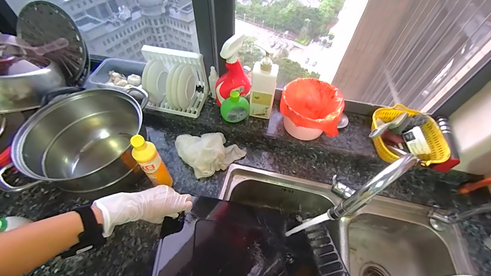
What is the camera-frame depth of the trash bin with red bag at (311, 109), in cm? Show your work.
Opposite edges: (279, 106), (344, 106)
Actual size across the line of sight ~ 21.5 cm
Size in pixels = 344 - 279 = 65 px
Focal length ~ 220 px
Depth = focal length * actual size / size in pixels = 220 * 21.5 / 65 = 72.8 cm
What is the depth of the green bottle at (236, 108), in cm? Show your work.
Opposite edges: (234, 90), (234, 123)
Actual size across the line of sight ~ 11.1 cm
Size in pixels = 123 - 90 = 33 px
Depth = focal length * actual size / size in pixels = 220 * 11.1 / 33 = 74.0 cm
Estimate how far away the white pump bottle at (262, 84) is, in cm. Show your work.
Opposite edges: (267, 51), (258, 117)
Actual size across the line of sight ~ 22.0 cm
Size in pixels = sqrt((267 - 258)**2 + (117 - 51)**2) = 67 px
Depth = focal length * actual size / size in pixels = 220 * 22.0 / 67 = 72.2 cm
